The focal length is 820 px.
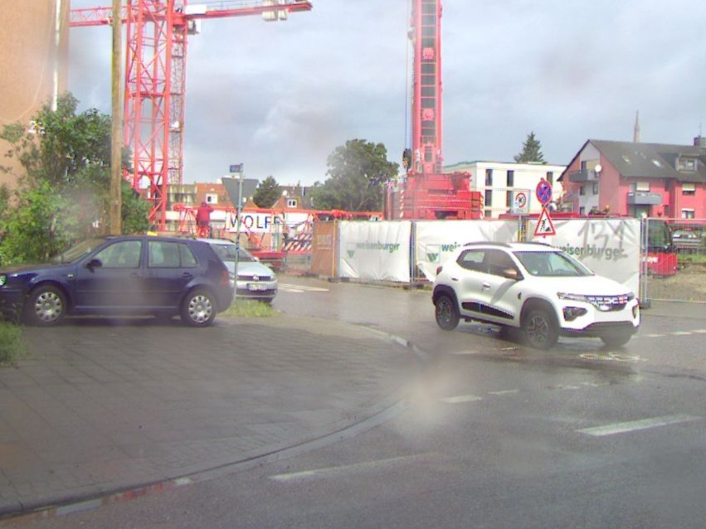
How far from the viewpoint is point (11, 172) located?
20.4 metres

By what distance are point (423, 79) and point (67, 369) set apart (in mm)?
28532

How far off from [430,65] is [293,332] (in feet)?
79.9

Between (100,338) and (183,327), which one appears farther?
(183,327)

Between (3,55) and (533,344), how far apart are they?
1537 cm

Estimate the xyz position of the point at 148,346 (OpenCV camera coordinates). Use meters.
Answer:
(-2.49, 0.96, 9.71)

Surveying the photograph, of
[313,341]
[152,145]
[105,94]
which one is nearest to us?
[313,341]

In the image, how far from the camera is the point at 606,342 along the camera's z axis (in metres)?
12.5

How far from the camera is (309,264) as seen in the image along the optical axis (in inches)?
1198

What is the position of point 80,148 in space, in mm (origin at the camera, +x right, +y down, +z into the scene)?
(-6502, -2657, 18719)

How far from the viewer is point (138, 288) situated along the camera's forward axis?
12.5m

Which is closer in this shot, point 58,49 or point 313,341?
point 313,341

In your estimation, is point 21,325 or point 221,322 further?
point 221,322

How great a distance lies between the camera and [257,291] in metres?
18.5

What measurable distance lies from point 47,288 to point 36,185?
5.73 m

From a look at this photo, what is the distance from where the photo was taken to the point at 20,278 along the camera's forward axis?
1158 cm

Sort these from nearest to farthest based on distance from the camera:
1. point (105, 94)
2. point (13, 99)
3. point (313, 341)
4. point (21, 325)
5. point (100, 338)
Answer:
point (100, 338) → point (21, 325) → point (313, 341) → point (105, 94) → point (13, 99)

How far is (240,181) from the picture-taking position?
16921 millimetres

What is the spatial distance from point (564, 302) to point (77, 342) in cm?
699

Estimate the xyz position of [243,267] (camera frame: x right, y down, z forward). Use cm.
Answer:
(-250, 7, 1832)

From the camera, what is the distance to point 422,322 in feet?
46.8

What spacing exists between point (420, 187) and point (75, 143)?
14.3m

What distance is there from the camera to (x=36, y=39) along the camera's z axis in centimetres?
2059
